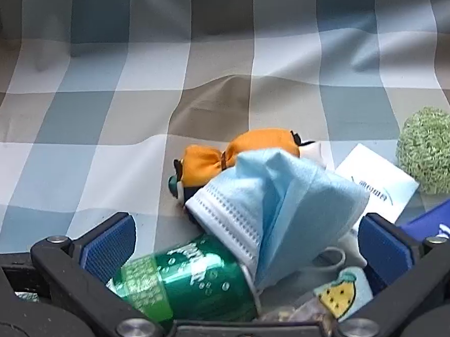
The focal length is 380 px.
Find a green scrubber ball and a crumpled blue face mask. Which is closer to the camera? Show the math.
Green scrubber ball: at (439, 157), depth ≈ 22.5 cm
Crumpled blue face mask: at (287, 200), depth ≈ 17.9 cm
Comparison: 17.9 < 22.5
Closer to the camera: crumpled blue face mask
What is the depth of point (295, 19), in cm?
36.6
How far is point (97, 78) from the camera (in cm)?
34.3
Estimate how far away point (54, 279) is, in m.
0.074
